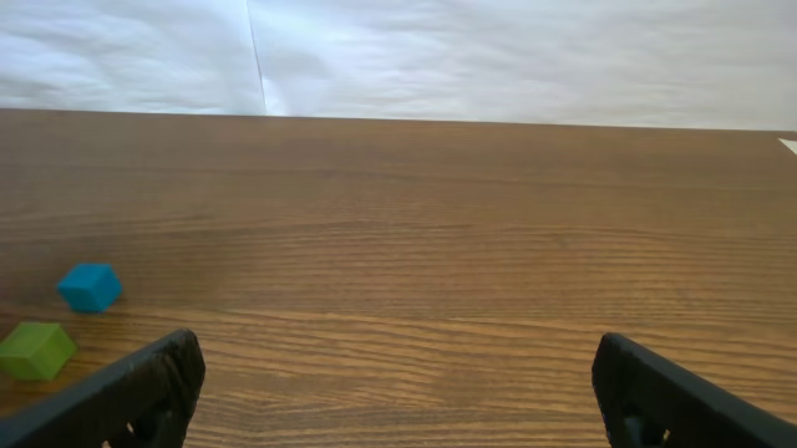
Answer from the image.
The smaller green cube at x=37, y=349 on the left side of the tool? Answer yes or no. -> Yes.
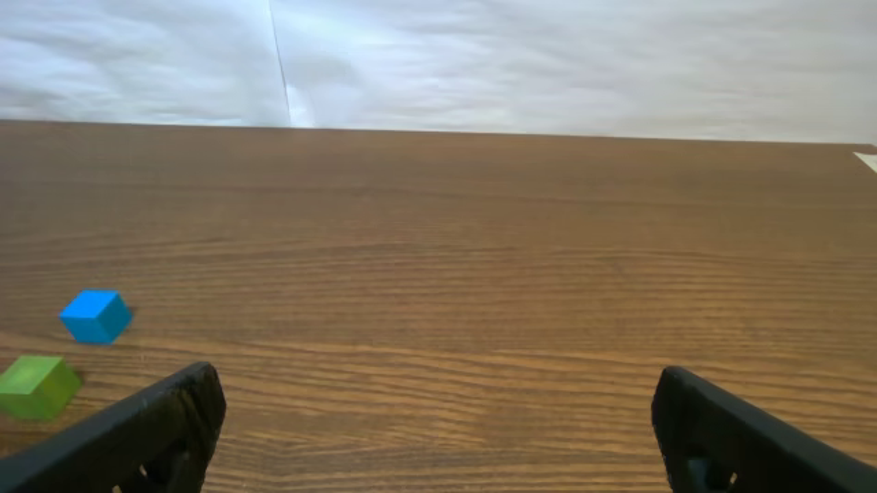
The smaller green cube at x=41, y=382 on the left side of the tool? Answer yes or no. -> Yes.
